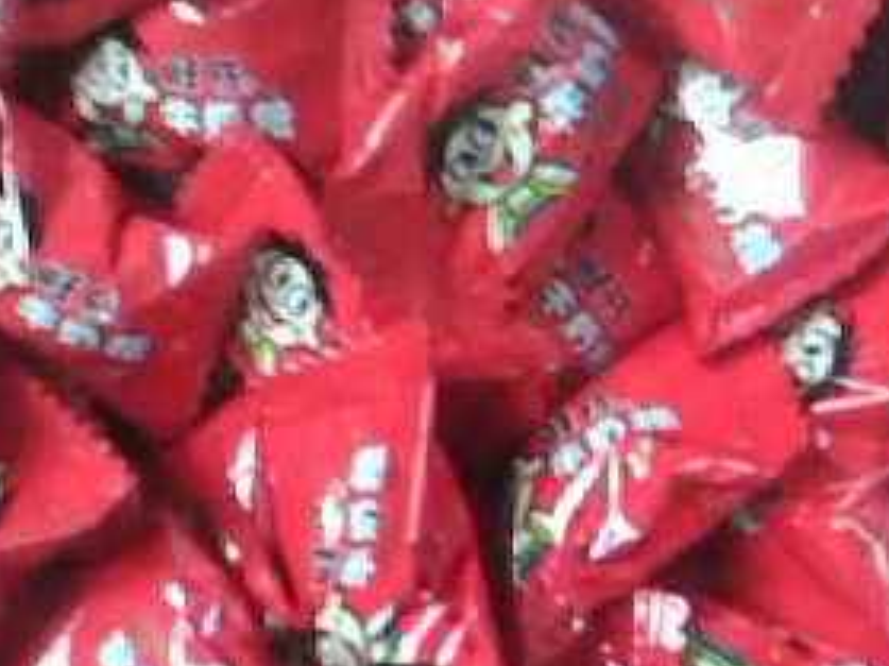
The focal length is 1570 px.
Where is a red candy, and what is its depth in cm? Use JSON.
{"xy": [769, 218], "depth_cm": 15.9}
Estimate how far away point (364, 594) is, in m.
0.154
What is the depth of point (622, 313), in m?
0.170
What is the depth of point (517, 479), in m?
0.167
